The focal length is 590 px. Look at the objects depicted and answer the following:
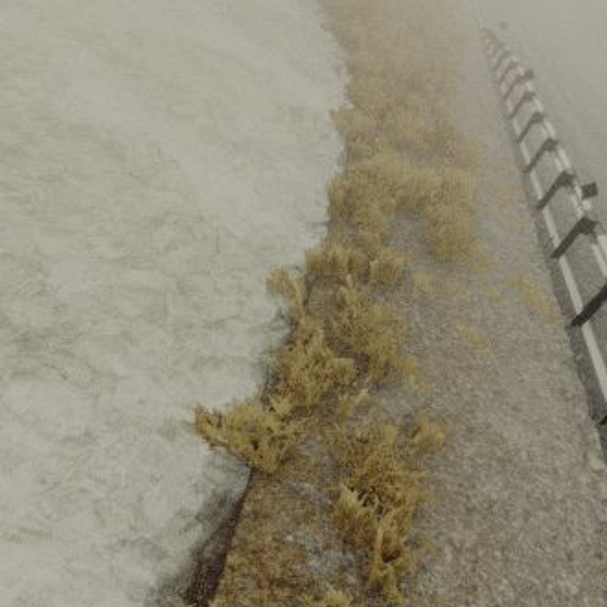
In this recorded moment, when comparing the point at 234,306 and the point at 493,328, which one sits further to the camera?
the point at 493,328

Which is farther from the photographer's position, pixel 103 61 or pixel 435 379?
pixel 103 61

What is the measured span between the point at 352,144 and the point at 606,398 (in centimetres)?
582

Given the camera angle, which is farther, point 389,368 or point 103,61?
point 103,61

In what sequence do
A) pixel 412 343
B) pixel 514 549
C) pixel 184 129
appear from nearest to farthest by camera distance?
1. pixel 514 549
2. pixel 412 343
3. pixel 184 129

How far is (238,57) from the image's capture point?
41.0 feet

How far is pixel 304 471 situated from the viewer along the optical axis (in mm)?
4503

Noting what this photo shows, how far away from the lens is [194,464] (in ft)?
15.0

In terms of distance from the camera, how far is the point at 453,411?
5.68 metres

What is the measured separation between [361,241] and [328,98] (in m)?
5.90

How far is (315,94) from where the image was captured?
40.7 feet

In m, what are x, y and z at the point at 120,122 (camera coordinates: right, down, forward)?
(-2.49, -2.46, 8.66)

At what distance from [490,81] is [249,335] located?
1731 centimetres

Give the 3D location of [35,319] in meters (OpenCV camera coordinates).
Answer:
(-2.29, 0.16, 5.32)

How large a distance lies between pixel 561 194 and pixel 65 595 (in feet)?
39.9

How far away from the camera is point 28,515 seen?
3.94m

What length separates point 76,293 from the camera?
226 inches

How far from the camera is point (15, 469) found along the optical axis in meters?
4.17

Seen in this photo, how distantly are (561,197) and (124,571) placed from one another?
38.0 ft

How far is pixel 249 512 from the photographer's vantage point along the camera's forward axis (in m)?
4.18

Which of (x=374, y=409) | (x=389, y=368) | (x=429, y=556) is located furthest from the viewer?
(x=389, y=368)

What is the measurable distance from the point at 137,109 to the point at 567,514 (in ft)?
25.9

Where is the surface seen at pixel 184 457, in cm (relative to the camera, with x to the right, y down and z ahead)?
(-92, 122, 463)
